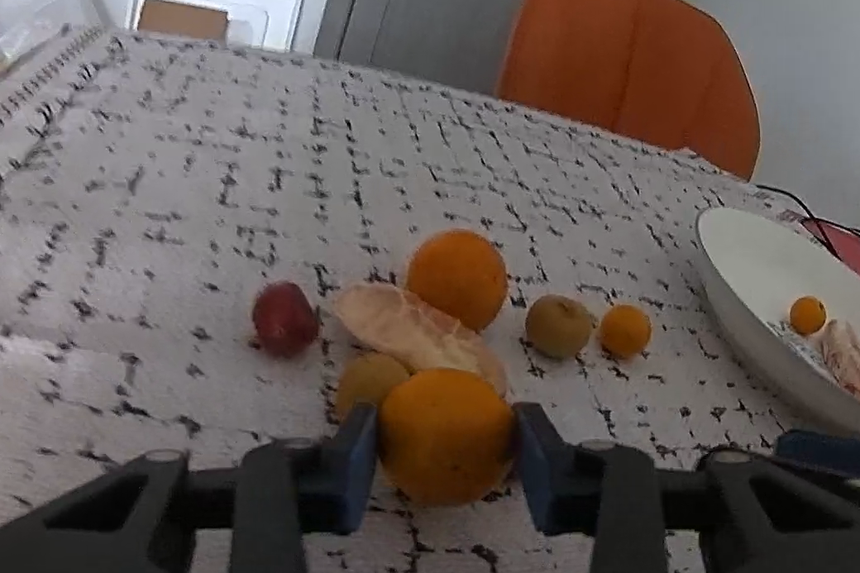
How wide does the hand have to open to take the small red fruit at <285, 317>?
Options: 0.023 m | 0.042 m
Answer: 0.023 m
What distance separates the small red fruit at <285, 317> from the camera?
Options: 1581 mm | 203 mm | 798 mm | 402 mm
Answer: 203 mm
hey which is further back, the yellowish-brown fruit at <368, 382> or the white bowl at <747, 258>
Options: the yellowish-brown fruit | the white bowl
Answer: the white bowl
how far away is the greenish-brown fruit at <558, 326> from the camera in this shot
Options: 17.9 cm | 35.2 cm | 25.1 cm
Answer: 25.1 cm
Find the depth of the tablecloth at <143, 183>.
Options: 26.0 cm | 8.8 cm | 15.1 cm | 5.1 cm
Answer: 26.0 cm
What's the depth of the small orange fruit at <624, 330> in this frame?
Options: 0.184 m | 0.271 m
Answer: 0.271 m
